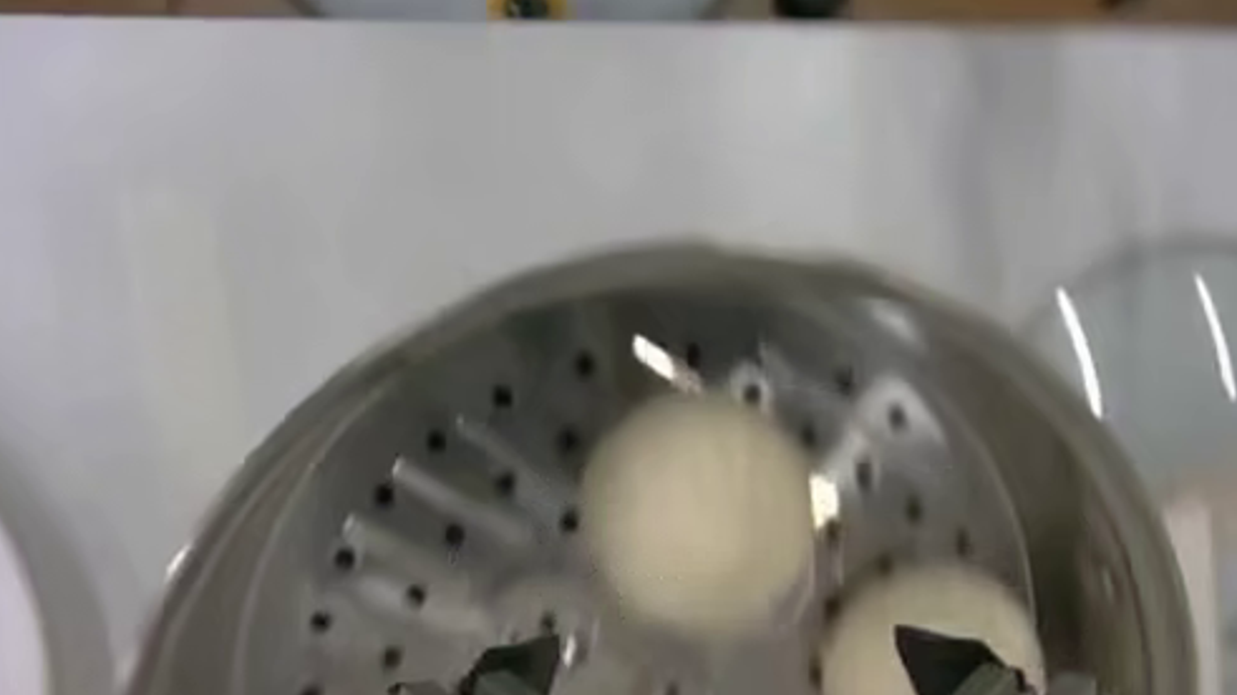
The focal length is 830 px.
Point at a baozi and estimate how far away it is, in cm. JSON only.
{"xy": [696, 514], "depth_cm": 24.1}
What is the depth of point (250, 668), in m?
0.257
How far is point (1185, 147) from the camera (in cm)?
46.6
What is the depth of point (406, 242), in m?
0.388
